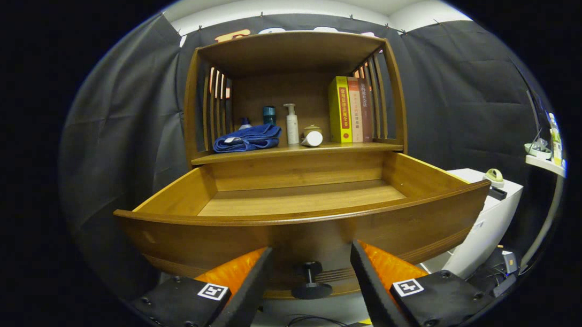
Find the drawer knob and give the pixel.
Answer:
[309, 280]

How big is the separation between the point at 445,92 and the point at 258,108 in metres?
1.401

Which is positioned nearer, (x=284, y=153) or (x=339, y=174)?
(x=284, y=153)

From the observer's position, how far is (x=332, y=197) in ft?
1.328

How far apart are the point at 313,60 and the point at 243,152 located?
1.666 ft

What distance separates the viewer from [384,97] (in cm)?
48.2

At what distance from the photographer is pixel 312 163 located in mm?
474

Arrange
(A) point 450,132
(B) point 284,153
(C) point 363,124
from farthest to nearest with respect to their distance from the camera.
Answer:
(A) point 450,132 > (C) point 363,124 > (B) point 284,153

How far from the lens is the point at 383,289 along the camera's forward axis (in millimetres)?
60

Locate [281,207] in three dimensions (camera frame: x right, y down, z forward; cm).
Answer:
(-2.4, 11.2, 38.0)

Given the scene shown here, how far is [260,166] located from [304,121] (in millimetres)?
387

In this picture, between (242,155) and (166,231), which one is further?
(242,155)

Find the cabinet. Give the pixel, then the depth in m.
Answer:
(296, 86), 0.733 m

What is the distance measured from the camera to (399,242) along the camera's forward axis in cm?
13.8

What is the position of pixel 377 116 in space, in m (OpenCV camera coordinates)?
(0.299, -0.201, 0.549)

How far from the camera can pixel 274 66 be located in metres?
0.640

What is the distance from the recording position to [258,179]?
1.584 ft

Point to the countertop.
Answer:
[337, 147]

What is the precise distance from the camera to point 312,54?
0.538 m

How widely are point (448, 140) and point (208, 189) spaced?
1.531 meters
